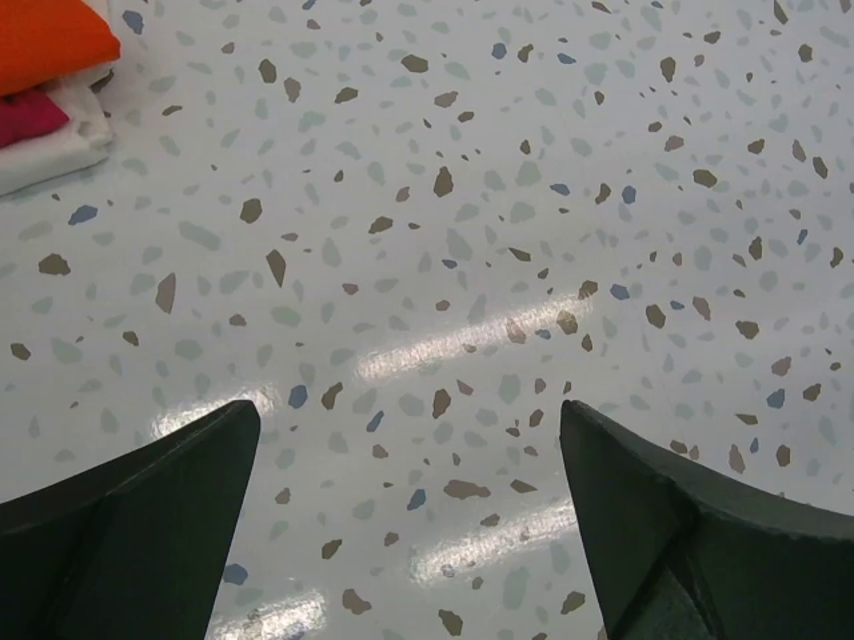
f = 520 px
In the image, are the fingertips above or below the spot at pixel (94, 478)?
Above

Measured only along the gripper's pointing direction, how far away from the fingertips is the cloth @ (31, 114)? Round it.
Approximately 9 inches

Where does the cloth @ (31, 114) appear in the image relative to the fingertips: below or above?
Above

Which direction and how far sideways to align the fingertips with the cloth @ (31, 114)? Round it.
9 inches left

